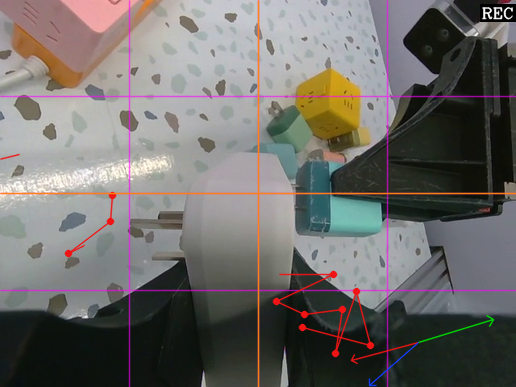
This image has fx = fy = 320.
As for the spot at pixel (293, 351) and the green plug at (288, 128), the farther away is the green plug at (288, 128).
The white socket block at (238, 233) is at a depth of 3.4 in.
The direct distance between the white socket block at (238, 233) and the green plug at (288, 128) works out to 11.5 in.
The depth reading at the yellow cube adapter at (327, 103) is 14.4 in.
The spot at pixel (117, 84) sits 10.7 in from the camera.
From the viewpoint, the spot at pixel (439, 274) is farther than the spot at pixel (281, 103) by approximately 8.3 in.
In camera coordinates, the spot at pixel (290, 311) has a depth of 3.8 in.
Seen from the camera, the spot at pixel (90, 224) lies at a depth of 9.6 in.
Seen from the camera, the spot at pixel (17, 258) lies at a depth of 8.4 in.
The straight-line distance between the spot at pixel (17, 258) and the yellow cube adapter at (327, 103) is 12.8 in.
